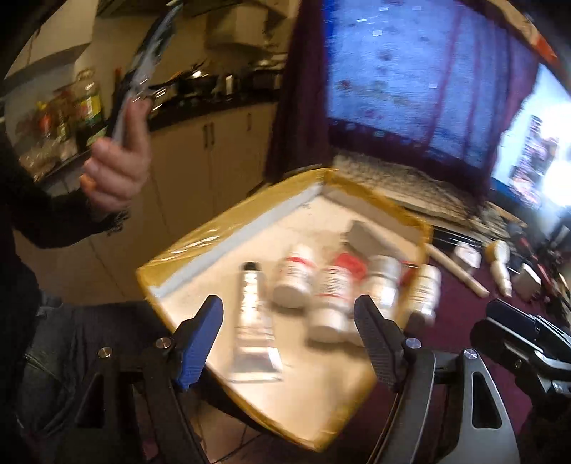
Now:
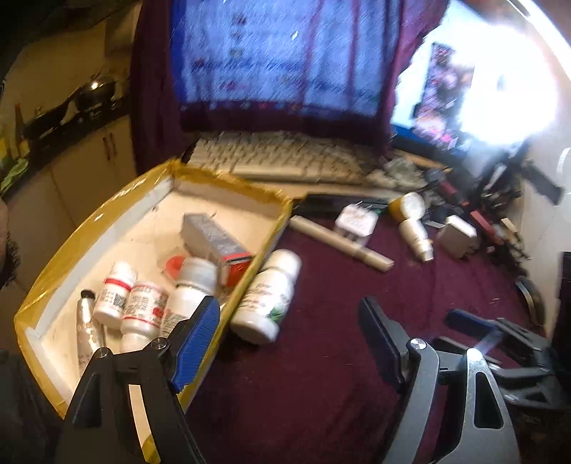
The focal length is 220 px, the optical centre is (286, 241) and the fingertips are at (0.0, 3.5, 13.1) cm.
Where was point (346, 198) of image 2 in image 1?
[456, 235]
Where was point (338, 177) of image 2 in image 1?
[451, 216]
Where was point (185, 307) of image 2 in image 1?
[384, 294]
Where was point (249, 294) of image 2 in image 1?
[415, 292]
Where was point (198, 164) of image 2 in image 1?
[348, 177]
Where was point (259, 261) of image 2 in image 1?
[417, 270]
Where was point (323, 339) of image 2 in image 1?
[448, 335]
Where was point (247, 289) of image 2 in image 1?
[412, 288]
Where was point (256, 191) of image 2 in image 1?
[403, 214]
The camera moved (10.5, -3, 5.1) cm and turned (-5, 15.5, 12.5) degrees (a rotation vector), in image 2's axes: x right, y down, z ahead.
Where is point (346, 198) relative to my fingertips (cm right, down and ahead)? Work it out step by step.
Same point in image 1: (456, 235)
Lens distortion: too large to triangulate
Depth by eye ~ 29.6 cm
Right of the camera ~ 8.4 cm
Down from the camera ~ -6.0 cm
From the fingertips = (right, down, depth) - fingertips = (8.4, -6.0, 29.6) - (0.0, 3.5, 13.1) = (8.4, -9.5, 16.5) cm
If I closed now, would that point be between the fingertips? no
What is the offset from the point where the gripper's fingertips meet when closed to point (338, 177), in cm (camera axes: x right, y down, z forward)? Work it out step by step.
Same point in image 1: (451, 216)
Lens distortion: too large to triangulate
Depth by eye ~ 32.0 cm
Right of the camera ~ 8.0 cm
Down from the camera ~ -9.8 cm
From the fingertips = (right, down, depth) - fingertips = (8.0, -9.8, 32.0) - (0.0, 3.5, 13.1) = (8.0, -13.3, 18.9) cm
If I closed now, would that point be between the fingertips? no
